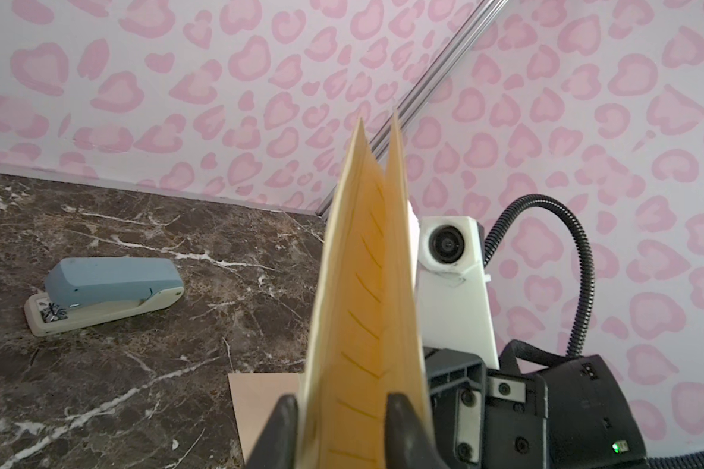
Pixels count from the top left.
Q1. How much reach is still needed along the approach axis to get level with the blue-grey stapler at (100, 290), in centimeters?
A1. 25.0 centimeters.

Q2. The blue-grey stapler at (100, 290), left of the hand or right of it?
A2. Left.

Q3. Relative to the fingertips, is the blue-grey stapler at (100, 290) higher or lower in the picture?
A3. Higher.

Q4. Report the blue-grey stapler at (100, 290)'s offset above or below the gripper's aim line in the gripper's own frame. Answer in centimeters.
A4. 17.3 centimeters down.

